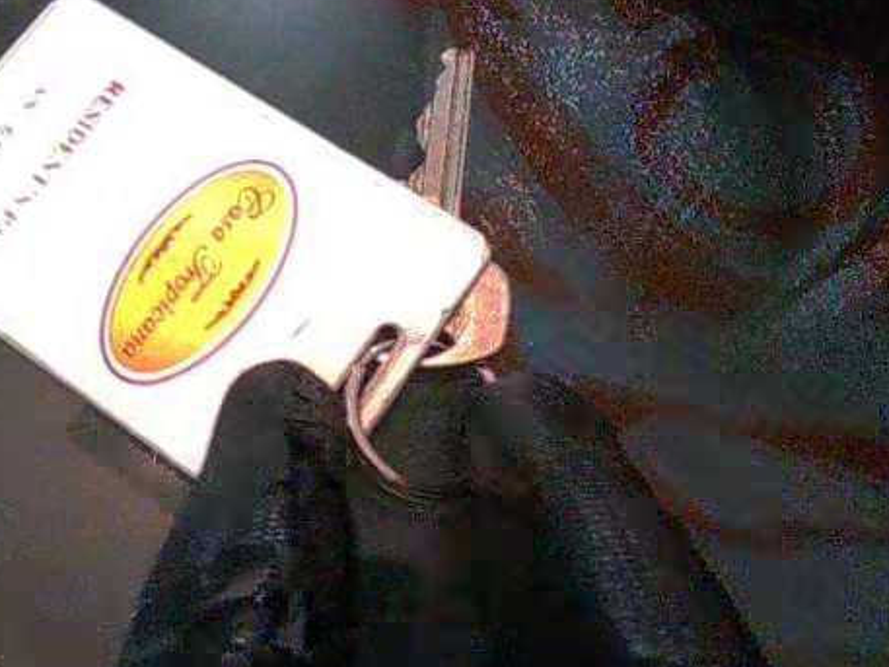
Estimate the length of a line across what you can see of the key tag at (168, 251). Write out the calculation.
Real span ≈ 5.3 cm
Edge pixels: (70, 386), (272, 109)
Apparent span = √((272 − 70)² + (386 − 109)²) = 343 px
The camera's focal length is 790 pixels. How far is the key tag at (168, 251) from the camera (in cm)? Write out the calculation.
Depth = focal length × real span / apparent span = 790 × 5.3 / 343 = 12.2 cm
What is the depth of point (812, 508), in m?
0.113
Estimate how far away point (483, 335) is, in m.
0.116
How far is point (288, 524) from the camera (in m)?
0.066
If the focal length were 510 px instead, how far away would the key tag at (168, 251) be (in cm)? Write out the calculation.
Depth = focal length × real span / apparent span = 510 × 5.3 / 343 = 7.9 cm
